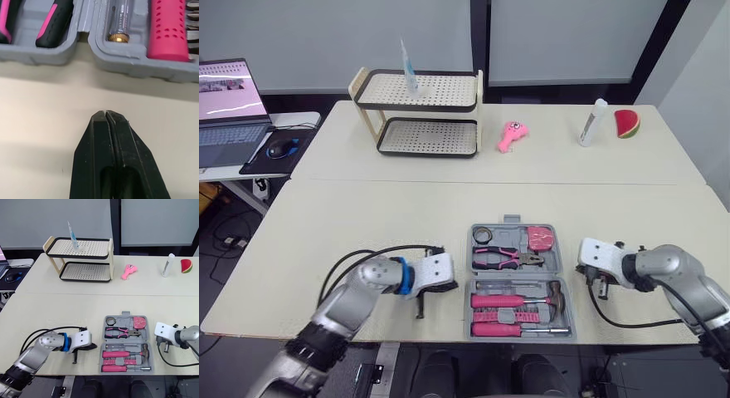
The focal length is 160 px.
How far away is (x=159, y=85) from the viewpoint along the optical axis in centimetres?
11.1

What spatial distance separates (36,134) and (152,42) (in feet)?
0.303

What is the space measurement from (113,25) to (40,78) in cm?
6.0

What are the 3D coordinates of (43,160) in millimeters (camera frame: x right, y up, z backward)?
(-34, -36, -96)

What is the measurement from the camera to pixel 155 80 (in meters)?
0.112

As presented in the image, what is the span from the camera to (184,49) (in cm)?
9.8

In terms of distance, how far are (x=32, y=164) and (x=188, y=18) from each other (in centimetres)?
13.7

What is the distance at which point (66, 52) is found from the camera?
97 millimetres

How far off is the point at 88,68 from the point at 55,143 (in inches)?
2.12

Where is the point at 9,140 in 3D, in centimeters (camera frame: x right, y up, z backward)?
(-5.6, -2.6, -9.9)

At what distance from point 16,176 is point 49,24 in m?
0.095

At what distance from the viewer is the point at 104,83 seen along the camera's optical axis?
0.111 metres

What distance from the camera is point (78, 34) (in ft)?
0.339

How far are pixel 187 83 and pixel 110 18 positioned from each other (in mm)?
67

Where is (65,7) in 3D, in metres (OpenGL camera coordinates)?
(-0.023, 0.061, -0.108)

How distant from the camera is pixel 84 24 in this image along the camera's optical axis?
0.338 feet

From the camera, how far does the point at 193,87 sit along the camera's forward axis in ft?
0.364

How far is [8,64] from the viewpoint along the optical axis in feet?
0.372
